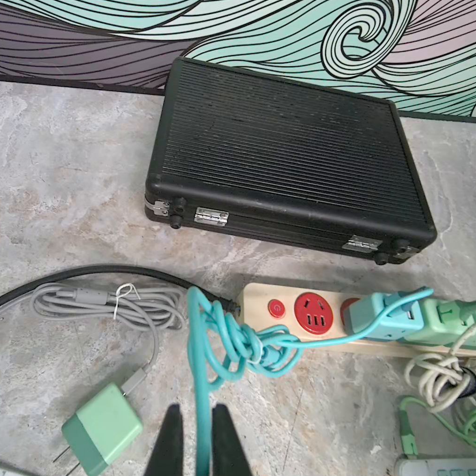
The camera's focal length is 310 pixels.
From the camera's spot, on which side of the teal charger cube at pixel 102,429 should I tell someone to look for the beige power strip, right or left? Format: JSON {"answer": "right"}
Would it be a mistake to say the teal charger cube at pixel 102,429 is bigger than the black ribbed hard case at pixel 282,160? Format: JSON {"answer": "yes"}
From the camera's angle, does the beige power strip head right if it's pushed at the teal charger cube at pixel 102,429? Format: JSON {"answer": "no"}
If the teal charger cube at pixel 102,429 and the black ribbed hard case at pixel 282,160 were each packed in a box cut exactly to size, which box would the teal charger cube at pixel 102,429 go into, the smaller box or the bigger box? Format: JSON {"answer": "the smaller box"}
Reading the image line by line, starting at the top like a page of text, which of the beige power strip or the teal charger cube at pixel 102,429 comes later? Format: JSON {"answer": "the teal charger cube"}
